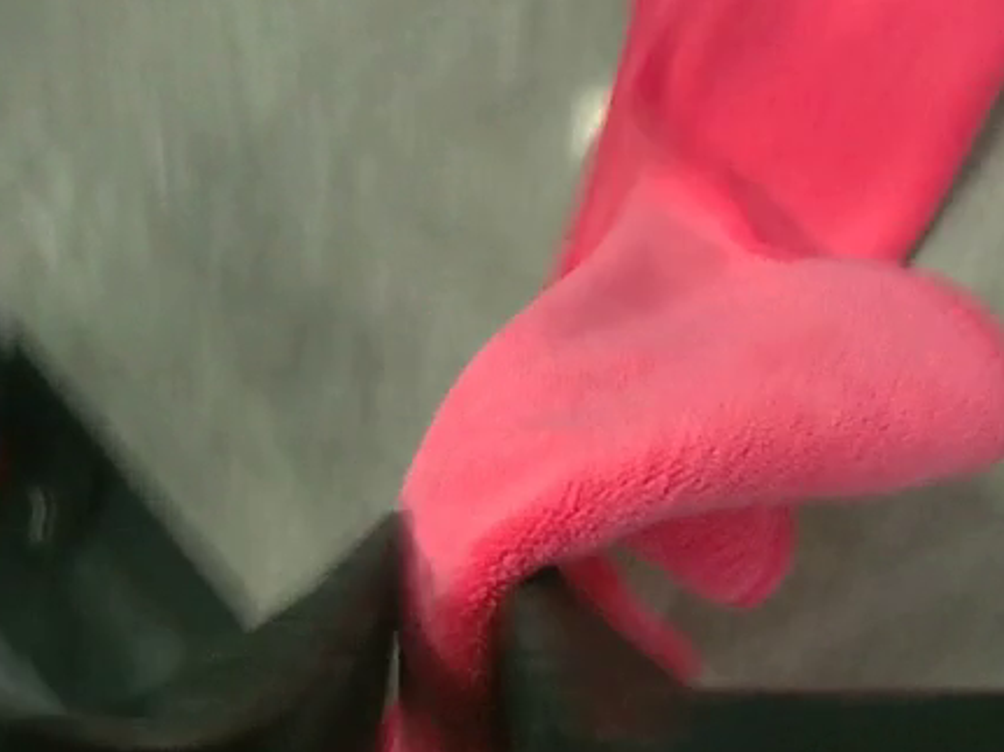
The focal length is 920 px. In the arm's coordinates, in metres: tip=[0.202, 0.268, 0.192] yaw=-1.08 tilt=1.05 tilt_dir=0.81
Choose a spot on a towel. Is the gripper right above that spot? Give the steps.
Towel: pixel (730, 357)
Spot straight below the gripper: (732, 521)
Gap right in the image ≈ 0.042 m
Gap up in the image ≈ 0.027 m
Image right, in the arm's axes = (cos(yaw), sin(yaw)) = (cos(-1.08), sin(-1.08)) = (0.471, -0.882)
Image up, in the arm's axes = (-sin(yaw), cos(yaw)) = (0.882, 0.471)
Move = gap right · image right + gap up · image up = 0.042 · (0.471, -0.882) + 0.027 · (0.882, 0.471) = (0.044, -0.024) m
Goal = tip + move = (0.202, 0.268) + (0.044, -0.024) = (0.246, 0.244) m
Length of the move = √(0.044² + (-0.024)²) = 0.050 m
Lined up (within 0.02 m)? 0.050 ≥ 0.02, so no
